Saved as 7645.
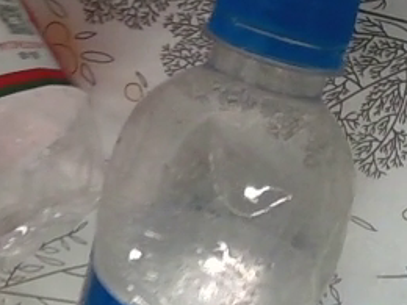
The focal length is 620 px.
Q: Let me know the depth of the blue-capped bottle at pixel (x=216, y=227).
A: Somewhere near 12.3 cm.
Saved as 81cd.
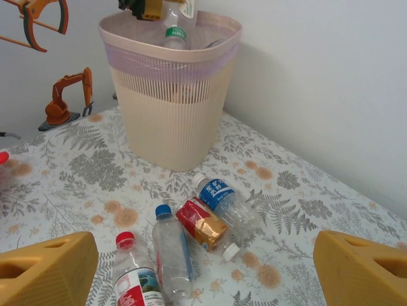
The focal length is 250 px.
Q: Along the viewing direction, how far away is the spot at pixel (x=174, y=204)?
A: 53.7 cm or so.
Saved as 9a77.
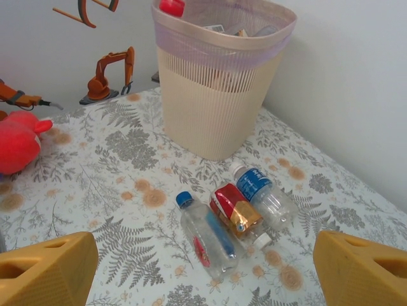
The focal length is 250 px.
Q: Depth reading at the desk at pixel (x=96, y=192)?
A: The camera is 50.7 cm from the desk at pixel (x=96, y=192).
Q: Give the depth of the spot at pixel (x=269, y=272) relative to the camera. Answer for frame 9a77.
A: The depth is 43.3 cm.
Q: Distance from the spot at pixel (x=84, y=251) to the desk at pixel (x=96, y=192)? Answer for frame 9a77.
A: My estimate is 45.9 cm.
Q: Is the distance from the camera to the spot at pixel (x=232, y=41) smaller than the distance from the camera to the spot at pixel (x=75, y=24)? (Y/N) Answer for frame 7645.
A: Y
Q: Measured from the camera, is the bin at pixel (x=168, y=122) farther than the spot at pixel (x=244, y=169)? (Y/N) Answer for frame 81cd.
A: N
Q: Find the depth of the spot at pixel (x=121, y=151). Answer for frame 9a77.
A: Its depth is about 59.4 cm.
